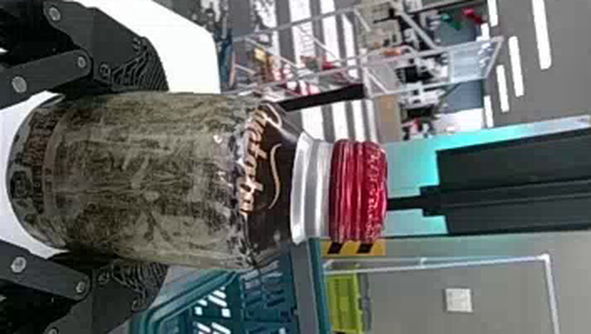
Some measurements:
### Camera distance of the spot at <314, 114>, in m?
Approximately 3.65 m

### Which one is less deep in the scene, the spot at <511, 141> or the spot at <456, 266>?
The spot at <511, 141>

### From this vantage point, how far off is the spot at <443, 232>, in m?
Approximately 2.05 m

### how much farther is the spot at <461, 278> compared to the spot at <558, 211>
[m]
Approximately 0.77 m

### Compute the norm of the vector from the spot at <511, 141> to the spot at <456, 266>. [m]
Approximately 0.94 m

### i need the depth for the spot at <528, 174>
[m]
Approximately 1.21 m

